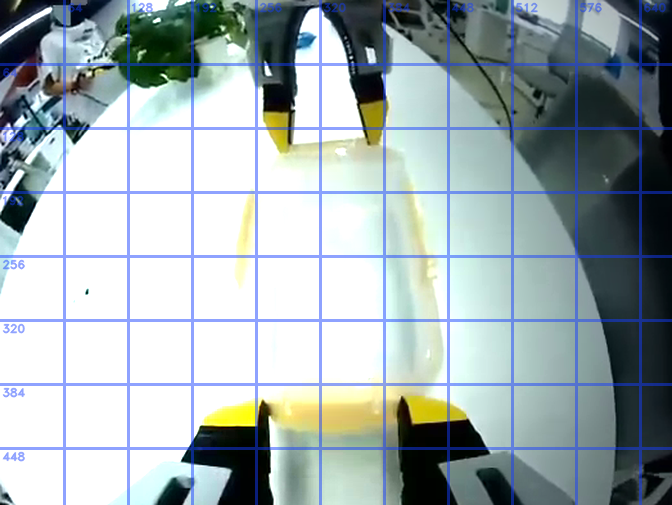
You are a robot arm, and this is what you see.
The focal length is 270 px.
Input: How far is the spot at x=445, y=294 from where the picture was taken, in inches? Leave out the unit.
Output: 8.1
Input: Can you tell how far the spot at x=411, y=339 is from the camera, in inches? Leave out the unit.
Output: 7.1
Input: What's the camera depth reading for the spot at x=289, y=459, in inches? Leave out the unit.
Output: 5.8
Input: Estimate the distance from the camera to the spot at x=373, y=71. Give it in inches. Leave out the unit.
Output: 6.5
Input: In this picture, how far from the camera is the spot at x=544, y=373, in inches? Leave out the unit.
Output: 6.3
